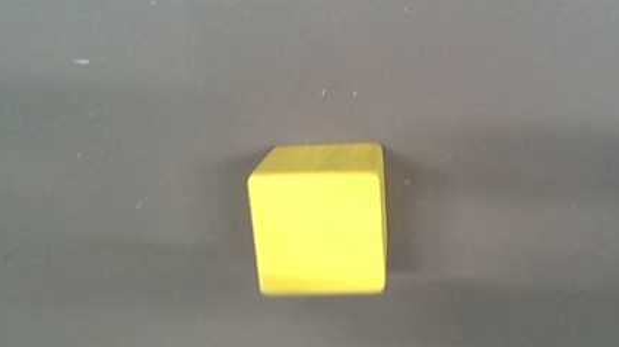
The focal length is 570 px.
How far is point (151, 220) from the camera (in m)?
0.268
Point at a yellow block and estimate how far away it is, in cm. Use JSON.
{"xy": [316, 194], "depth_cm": 21.1}
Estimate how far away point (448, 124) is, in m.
0.249
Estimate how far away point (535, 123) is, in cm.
24.7
